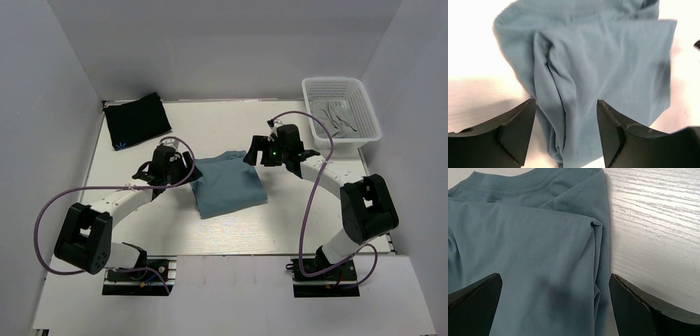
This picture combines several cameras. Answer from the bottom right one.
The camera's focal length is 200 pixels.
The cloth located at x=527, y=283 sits 7.6cm from the gripper's fingertips.
